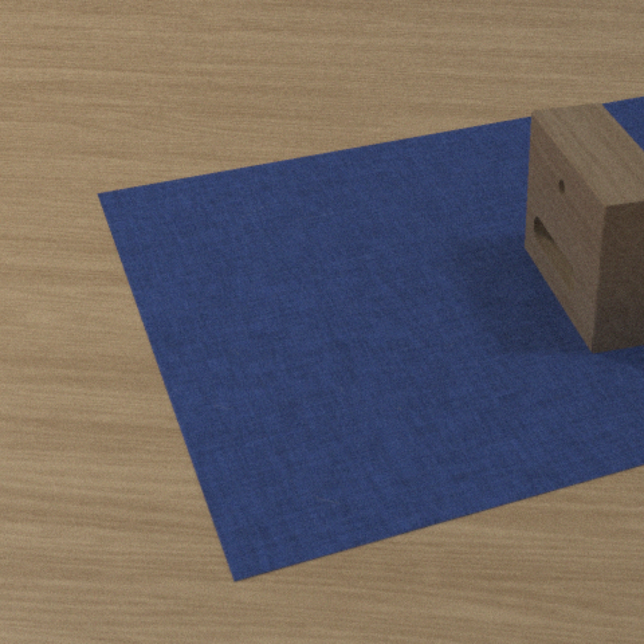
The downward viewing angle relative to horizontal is 35°.
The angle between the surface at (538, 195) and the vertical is 0°.
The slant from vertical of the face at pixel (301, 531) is 90°.
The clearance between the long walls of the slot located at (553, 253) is 1.1 centimetres.
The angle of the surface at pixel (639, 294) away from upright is 0°.
